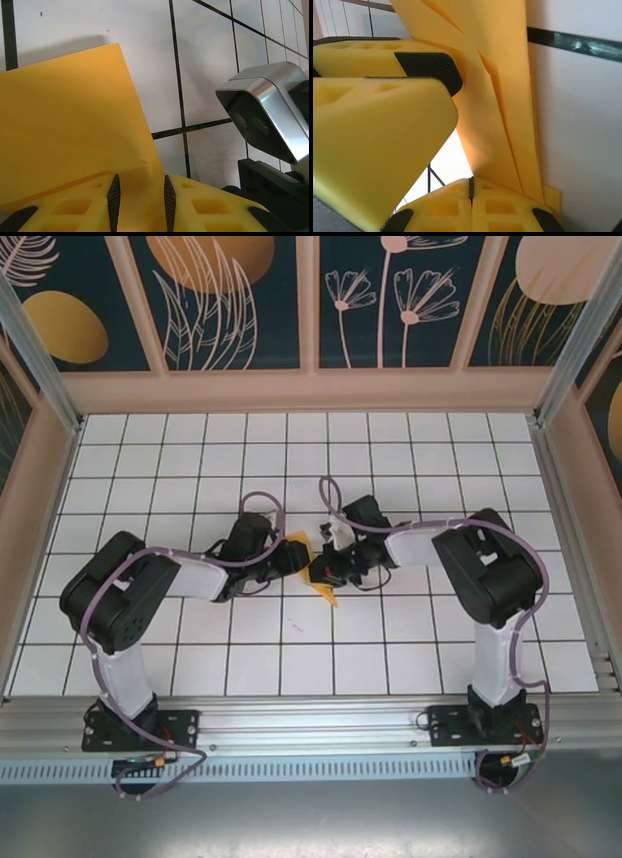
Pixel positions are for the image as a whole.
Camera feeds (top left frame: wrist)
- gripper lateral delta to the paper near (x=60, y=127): 1.3 in left
